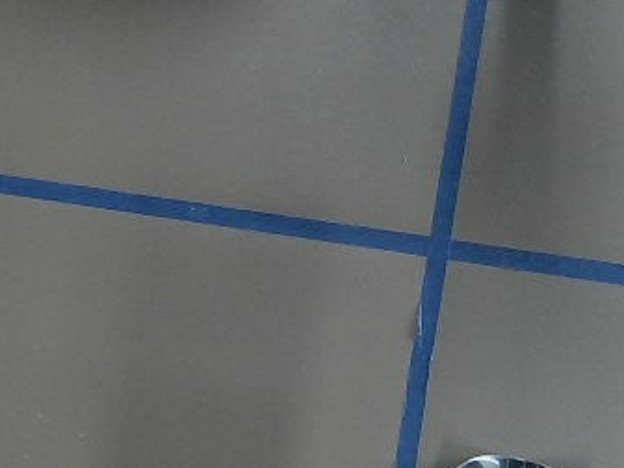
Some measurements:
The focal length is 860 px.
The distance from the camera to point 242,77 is 442 mm.
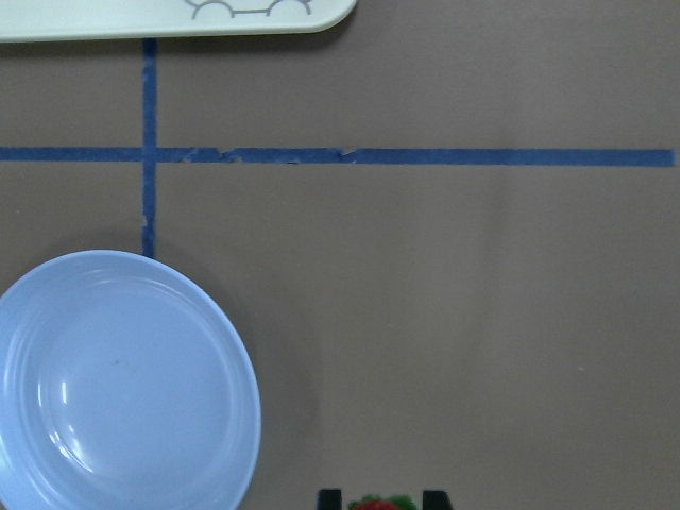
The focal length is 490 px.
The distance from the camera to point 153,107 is 326 mm.
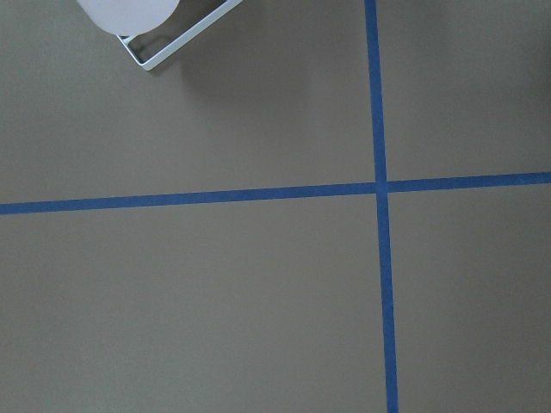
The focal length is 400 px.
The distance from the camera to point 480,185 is 350 mm.
